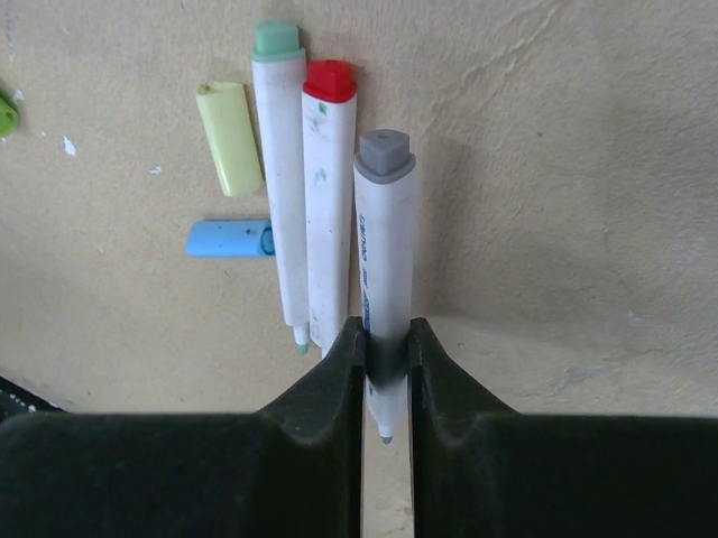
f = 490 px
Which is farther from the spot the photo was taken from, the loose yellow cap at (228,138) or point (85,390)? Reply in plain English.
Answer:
point (85,390)
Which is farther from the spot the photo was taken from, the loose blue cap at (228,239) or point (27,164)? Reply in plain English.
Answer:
point (27,164)
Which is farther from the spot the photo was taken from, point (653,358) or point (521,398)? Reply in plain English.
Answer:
point (521,398)
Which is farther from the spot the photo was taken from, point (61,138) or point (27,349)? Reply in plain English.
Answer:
point (27,349)
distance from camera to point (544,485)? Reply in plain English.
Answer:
Roughly 32 millimetres.
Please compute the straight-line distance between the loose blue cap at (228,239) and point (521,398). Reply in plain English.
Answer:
roughly 110 millimetres
